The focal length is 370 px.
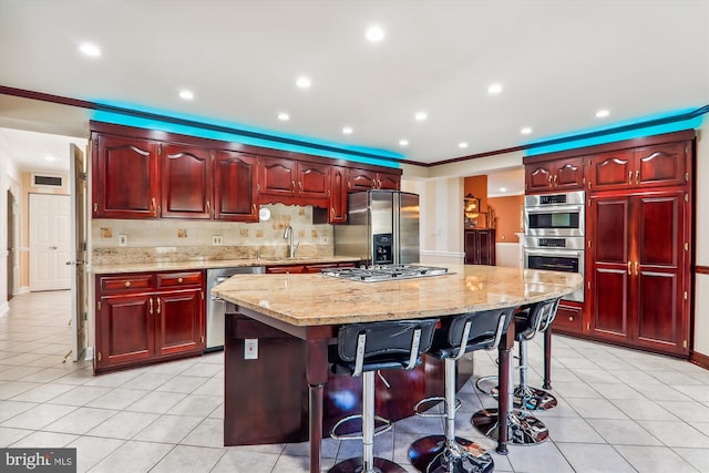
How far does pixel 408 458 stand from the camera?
205cm

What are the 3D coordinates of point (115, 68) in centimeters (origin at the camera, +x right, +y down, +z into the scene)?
(-171, -121, 269)

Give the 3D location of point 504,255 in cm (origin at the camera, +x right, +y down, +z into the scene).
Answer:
(457, 57, 1142)

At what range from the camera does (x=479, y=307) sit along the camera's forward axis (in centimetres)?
170

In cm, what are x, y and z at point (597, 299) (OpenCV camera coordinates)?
(275, 72, 425)

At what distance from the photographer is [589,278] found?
4.31 m

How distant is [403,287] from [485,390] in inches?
53.1

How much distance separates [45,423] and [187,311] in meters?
1.36

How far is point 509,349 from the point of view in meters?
2.09

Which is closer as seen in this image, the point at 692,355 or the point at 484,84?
the point at 484,84

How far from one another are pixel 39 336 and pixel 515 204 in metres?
11.8

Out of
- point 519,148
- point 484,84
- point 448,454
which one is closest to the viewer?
point 448,454

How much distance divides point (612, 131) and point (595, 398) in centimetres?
291

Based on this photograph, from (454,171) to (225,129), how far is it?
11.3 ft

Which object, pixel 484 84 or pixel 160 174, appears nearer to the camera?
pixel 484 84

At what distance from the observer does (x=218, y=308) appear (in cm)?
379

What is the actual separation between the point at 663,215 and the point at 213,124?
4770 mm

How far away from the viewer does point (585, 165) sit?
4332 mm

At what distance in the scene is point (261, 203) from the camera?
441cm

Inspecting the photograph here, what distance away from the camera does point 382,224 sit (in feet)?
16.7

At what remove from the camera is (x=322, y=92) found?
3.18 m

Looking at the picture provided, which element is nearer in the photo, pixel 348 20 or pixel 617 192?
pixel 348 20

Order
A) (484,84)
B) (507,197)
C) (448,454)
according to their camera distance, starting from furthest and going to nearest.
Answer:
(507,197) → (484,84) → (448,454)
